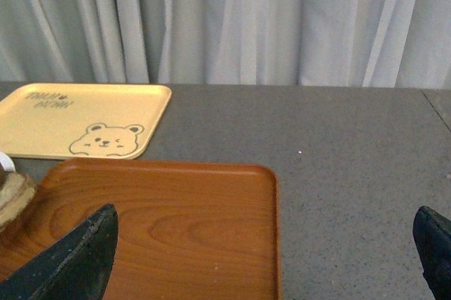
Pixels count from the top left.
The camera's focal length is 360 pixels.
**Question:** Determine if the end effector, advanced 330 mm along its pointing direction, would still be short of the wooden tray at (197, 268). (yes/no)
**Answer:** no

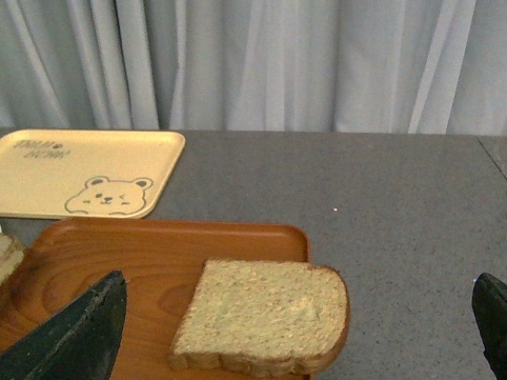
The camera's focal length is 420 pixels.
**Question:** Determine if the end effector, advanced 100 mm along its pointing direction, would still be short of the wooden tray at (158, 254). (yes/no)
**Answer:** yes

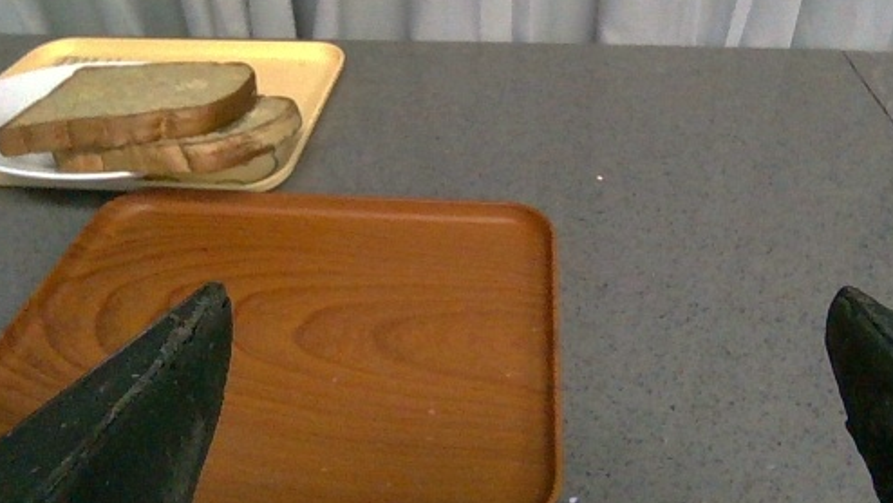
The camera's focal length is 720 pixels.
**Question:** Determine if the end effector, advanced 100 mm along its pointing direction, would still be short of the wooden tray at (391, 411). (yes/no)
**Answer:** yes

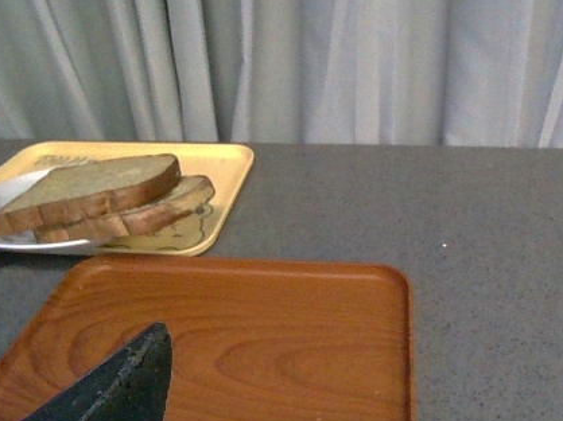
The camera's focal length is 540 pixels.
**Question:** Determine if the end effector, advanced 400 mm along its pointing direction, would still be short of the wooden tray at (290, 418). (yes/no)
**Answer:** no

